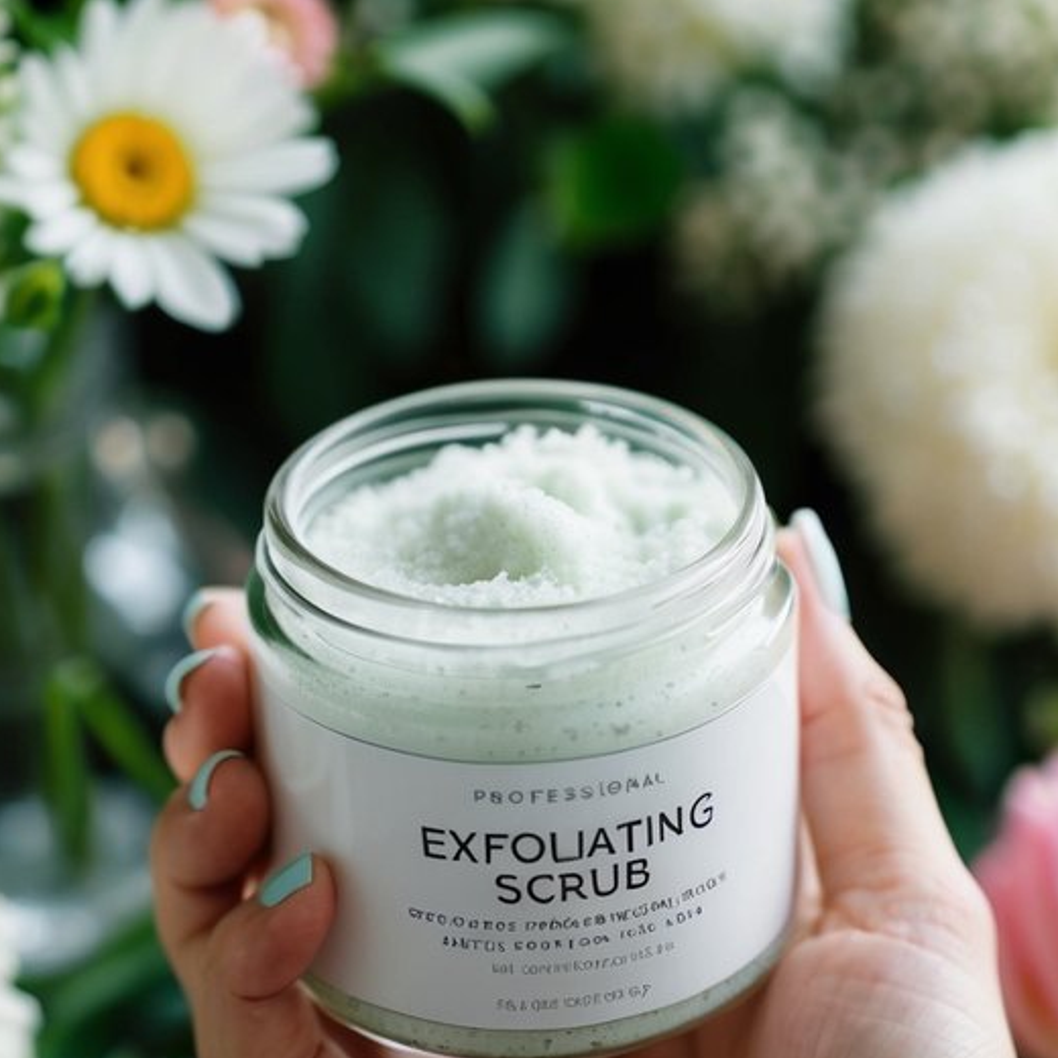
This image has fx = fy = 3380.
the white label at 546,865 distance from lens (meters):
0.41
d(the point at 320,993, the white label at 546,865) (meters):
0.05
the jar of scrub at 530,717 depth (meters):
0.40
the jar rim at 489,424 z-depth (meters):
0.47
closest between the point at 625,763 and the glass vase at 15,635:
point at 625,763
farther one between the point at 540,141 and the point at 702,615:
point at 540,141
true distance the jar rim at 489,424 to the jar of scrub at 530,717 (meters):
0.08
